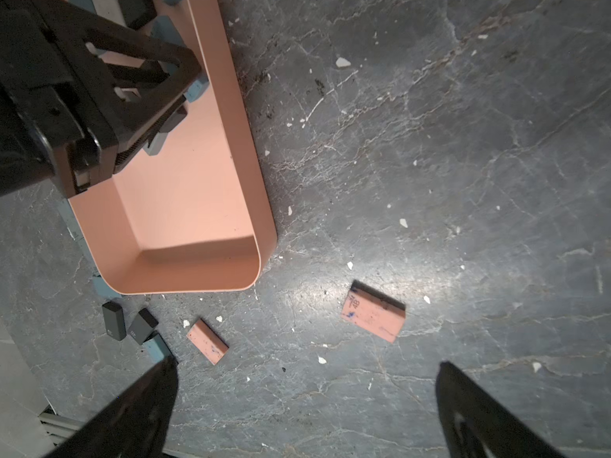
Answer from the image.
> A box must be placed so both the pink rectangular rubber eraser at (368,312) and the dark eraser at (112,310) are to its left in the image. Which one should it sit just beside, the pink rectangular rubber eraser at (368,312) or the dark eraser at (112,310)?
the pink rectangular rubber eraser
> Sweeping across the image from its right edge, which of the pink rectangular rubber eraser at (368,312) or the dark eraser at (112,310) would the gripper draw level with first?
the pink rectangular rubber eraser
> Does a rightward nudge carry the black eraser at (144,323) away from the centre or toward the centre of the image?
toward the centre
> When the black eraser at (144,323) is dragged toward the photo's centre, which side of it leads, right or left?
right
